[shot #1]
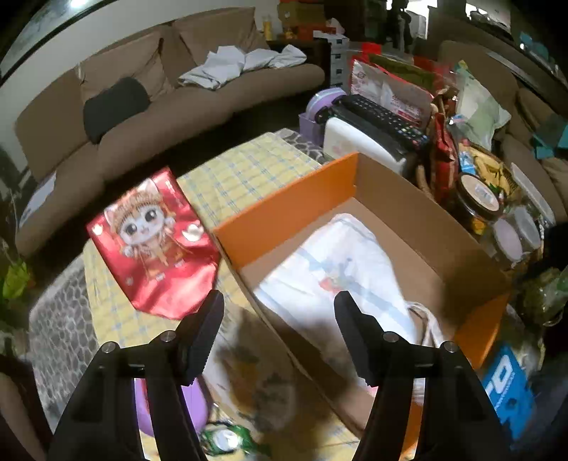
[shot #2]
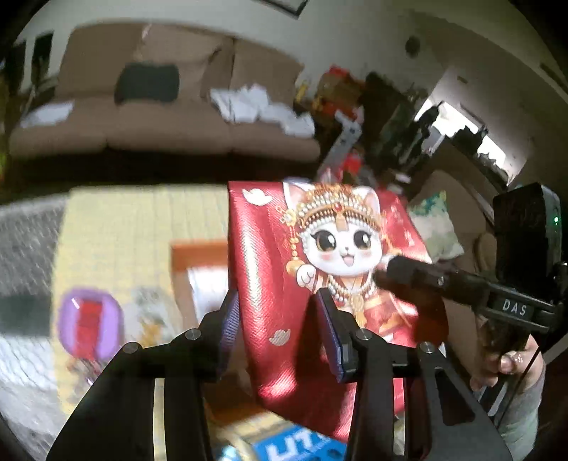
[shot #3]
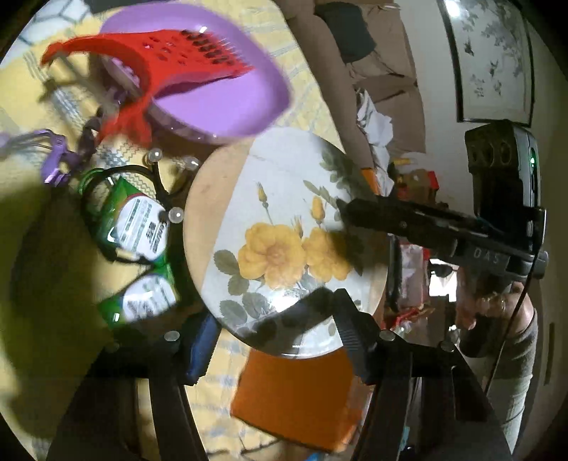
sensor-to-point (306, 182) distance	14 centimetres
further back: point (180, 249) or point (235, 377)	Point (235, 377)
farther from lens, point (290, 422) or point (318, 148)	Point (318, 148)
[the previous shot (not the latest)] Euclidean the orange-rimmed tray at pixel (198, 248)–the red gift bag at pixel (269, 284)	28 centimetres
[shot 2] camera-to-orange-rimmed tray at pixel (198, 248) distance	37 centimetres
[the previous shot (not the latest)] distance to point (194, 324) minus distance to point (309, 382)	24 centimetres
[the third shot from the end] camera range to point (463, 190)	22 centimetres
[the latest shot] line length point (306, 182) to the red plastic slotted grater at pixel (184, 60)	11 centimetres
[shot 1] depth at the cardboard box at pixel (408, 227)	28 centimetres
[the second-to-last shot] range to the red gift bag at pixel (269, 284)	12 centimetres
